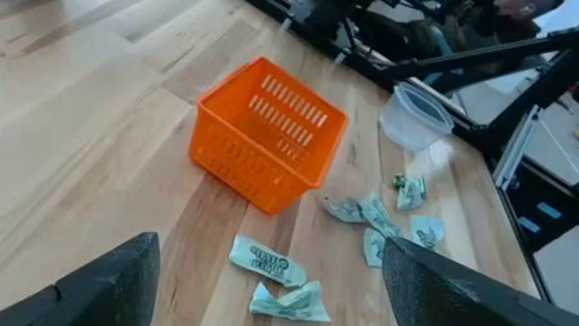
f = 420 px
**Compute the distance along the gripper's forward axis from the finger tips to the small orange perforated plastic bin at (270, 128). Report lengths in cm.**
34.2

